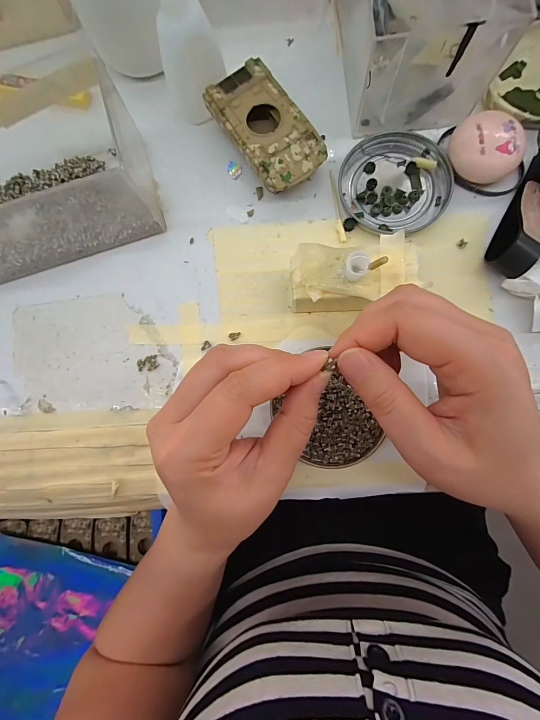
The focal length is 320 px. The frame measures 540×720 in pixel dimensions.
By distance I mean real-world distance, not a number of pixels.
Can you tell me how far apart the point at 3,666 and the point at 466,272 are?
2.626 feet

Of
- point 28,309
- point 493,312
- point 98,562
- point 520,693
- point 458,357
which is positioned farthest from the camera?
point 98,562

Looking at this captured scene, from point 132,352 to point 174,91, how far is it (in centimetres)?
19.8

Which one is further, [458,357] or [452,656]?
[452,656]

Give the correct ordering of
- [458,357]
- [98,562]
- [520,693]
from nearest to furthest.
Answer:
1. [458,357]
2. [520,693]
3. [98,562]

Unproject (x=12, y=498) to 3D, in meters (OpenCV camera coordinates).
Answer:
(-0.186, 0.100, 0.233)

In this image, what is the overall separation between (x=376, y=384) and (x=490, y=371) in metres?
0.043

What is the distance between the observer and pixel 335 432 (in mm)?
218

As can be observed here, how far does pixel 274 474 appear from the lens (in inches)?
6.08

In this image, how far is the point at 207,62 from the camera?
227 mm

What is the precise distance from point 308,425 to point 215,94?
24.7cm

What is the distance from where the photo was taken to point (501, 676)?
0.172 m

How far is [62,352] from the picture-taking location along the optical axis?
24.7cm

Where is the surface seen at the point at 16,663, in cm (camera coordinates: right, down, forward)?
(-38.4, 46.0, 48.8)

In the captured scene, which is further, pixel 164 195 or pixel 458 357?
pixel 164 195

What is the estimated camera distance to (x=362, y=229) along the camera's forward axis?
24.1cm

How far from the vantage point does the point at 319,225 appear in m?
0.244

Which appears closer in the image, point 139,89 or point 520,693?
point 520,693

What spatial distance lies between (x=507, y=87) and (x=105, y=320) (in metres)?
0.353

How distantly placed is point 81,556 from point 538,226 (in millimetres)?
652

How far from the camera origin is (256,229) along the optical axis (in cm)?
24.8

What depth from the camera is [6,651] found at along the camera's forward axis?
1.615 feet

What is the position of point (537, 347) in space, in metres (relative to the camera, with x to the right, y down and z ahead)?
(0.184, -0.008, 0.222)
